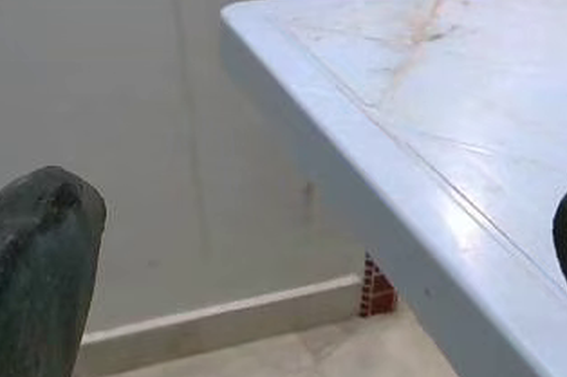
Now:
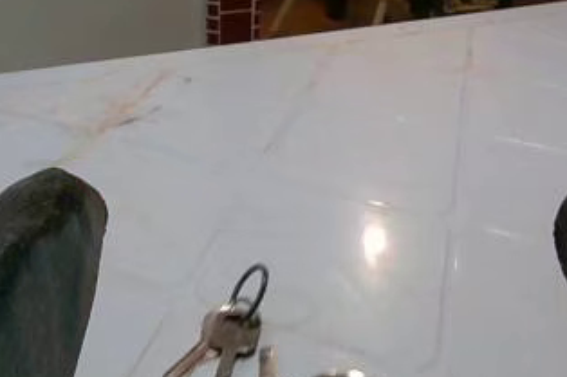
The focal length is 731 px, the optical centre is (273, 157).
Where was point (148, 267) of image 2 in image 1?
[551, 154]
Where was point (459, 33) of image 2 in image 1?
out of view
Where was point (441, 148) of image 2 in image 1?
out of view
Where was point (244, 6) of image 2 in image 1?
out of view
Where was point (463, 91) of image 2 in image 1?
out of view
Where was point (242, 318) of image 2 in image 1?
out of view
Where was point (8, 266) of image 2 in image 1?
on the gripper
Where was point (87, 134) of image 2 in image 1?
[407, 47]
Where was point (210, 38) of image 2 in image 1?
out of view
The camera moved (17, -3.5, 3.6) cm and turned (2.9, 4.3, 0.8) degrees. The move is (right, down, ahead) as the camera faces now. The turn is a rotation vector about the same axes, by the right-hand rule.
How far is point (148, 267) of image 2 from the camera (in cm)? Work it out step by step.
Same point in image 1: (551, 154)
Lens distortion: small
With the camera's turn undone = (551, 154) rotated by (-2.9, -4.3, -0.8) degrees = (490, 187)
Disparity in x = 490 - 148 = 342 px
Pixels from centre = 490 - 273 = 217 px
Depth = (focal length * move right - pixels from centre * move ahead) / disparity = (731 * 17 - 217 * 3.6) / 342 = (12427 - 781.2) / 342 = 11645.8 / 342 = 34.1 cm
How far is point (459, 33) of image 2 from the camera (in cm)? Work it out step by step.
Same point in image 1: out of view, so can't triangulate
Depth by eye ≈ 67.7 cm
